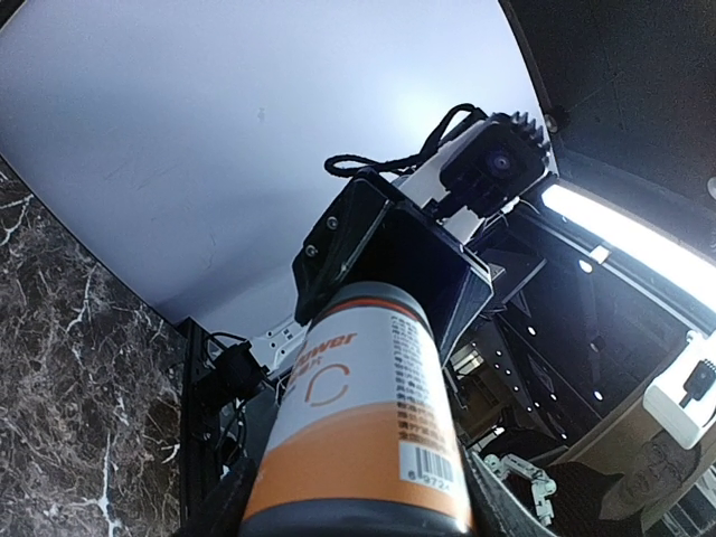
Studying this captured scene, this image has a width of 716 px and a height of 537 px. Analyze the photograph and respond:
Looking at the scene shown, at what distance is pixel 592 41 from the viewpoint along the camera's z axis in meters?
2.16

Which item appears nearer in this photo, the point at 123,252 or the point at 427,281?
the point at 427,281

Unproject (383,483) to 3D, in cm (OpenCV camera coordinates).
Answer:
(0.6, 3.8, 6.1)

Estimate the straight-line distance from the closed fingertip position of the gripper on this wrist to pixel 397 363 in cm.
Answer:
3.2

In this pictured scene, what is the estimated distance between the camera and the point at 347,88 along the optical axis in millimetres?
655

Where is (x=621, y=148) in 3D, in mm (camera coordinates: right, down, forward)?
(2306, -1030, 2563)

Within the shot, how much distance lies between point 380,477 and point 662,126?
323.7 centimetres

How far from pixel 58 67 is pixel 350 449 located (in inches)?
29.76

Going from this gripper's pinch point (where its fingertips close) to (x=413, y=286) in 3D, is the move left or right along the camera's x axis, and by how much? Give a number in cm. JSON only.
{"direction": "right", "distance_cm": 3.4}

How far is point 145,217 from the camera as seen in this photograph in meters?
0.66

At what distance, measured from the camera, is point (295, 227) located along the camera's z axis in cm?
76.3

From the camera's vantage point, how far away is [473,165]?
171 millimetres

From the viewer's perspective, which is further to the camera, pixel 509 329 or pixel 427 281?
pixel 509 329

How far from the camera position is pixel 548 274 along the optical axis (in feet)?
14.05

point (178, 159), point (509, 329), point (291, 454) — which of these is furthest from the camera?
point (509, 329)

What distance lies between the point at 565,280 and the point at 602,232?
156.68 inches

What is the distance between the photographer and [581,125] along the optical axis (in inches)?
110.03

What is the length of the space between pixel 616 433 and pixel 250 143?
2608 millimetres

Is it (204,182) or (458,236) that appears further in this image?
(204,182)

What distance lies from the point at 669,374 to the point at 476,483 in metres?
0.52

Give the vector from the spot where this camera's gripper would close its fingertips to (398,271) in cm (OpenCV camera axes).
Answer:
(2.6, -5.3, 11.9)

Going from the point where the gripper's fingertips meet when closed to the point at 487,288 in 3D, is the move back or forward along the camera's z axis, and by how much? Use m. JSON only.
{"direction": "forward", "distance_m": 0.106}

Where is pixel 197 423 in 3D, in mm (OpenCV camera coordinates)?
(-242, 246, 552)

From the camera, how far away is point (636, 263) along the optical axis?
1.701ft

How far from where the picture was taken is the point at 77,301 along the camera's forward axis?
18.93 inches

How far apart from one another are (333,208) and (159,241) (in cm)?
60.8

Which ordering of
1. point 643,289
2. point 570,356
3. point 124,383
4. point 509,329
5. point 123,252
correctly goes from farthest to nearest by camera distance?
point 509,329, point 570,356, point 123,252, point 643,289, point 124,383
